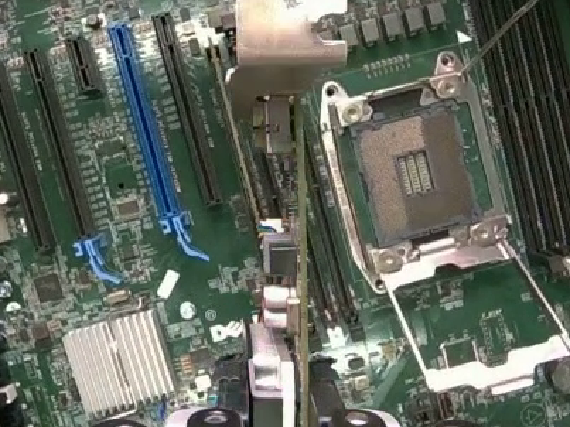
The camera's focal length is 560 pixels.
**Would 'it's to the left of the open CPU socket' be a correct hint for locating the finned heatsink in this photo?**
yes

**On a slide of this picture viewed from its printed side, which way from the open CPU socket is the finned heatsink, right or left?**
left

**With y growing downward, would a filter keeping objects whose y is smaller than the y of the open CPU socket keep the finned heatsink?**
no

